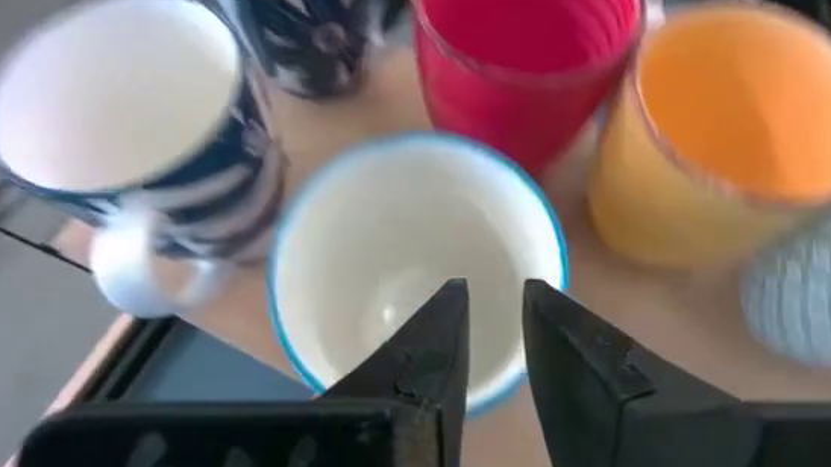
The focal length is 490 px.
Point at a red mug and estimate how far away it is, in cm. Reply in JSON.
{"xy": [526, 35], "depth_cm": 23.8}
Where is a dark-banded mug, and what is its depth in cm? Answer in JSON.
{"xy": [135, 134], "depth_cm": 15.7}
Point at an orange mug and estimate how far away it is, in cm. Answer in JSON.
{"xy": [743, 141], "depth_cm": 22.2}
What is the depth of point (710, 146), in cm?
23.0
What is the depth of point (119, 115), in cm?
16.1
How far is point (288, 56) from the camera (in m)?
0.240
